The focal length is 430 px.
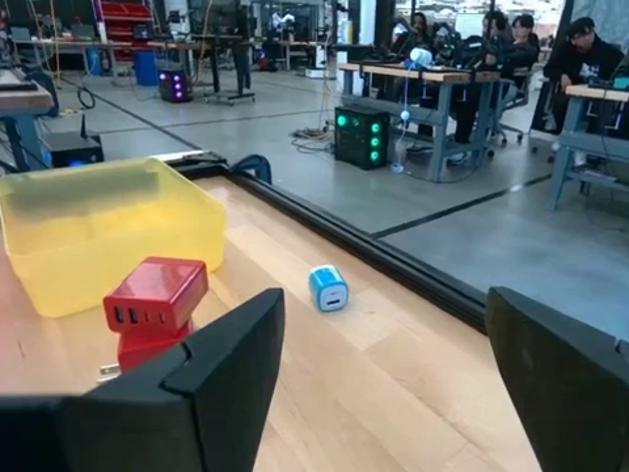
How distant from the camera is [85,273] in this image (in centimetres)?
40.0

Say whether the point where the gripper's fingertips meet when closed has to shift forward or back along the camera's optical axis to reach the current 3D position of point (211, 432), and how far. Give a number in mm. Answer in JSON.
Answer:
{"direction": "back", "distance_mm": 42}

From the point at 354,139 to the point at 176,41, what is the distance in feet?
8.757

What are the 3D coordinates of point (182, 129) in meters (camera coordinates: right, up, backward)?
(-1.286, 1.054, -4.313)

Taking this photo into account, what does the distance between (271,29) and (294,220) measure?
533.3cm

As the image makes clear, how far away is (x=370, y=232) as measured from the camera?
2432 millimetres

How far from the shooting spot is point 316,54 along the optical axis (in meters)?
5.563

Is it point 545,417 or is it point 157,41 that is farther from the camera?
point 157,41

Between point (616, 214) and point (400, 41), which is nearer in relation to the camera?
point (616, 214)

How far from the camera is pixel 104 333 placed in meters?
0.373

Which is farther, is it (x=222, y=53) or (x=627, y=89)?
(x=222, y=53)

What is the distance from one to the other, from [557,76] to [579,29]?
1.104ft

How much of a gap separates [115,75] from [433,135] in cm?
397.5

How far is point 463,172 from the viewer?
348.1cm

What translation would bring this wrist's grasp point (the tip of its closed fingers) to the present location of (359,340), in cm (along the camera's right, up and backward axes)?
(1.9, -7.0, -25.0)

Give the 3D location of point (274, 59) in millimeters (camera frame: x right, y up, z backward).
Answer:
(-510, 2304, -5607)

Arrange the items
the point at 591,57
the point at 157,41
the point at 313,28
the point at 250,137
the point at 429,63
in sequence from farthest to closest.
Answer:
the point at 313,28, the point at 157,41, the point at 250,137, the point at 429,63, the point at 591,57

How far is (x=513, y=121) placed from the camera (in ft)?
14.753

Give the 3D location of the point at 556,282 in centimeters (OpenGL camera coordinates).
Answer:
(115.7, -22.3, -193.7)

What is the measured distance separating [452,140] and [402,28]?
101.1 centimetres

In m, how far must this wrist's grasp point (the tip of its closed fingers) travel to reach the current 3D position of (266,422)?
0.211

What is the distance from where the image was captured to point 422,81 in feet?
10.544

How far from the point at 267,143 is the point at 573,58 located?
2.654m

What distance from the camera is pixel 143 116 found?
477.1 centimetres

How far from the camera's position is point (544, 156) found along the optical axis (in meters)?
3.905

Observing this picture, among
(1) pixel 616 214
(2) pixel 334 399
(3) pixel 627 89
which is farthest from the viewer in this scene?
(1) pixel 616 214

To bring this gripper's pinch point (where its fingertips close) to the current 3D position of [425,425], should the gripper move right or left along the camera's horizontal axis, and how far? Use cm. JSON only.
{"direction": "right", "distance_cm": 5.4}
